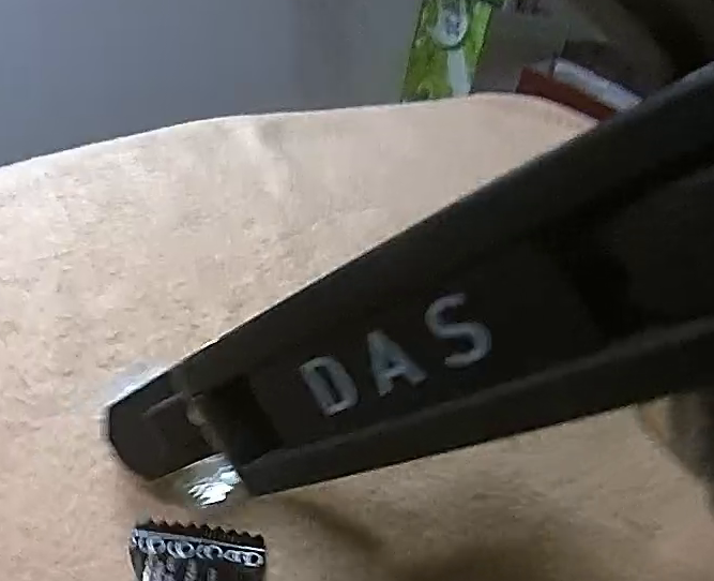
I need to know which of the spot at pixel x=460, y=84 and the spot at pixel x=353, y=524 is farther from the camera.
=> the spot at pixel x=460, y=84
Give the range difference of the spot at pixel x=18, y=51 relative to the spot at pixel x=320, y=194.
=> 29.4 cm
Figure out the depth difference between the spot at pixel x=111, y=340 and the closer spot at pixel x=390, y=547
=> 3.0 cm
Give the depth of the spot at pixel x=236, y=296 relative to the camera.
=> 19.7 cm
I want to know how far the spot at pixel x=353, y=524 is from the spot at pixel x=18, y=51.
=> 59.3 cm
How much distance lies between the spot at pixel x=111, y=340 and the spot at pixel x=460, y=84, point to point?
=> 78.0 cm
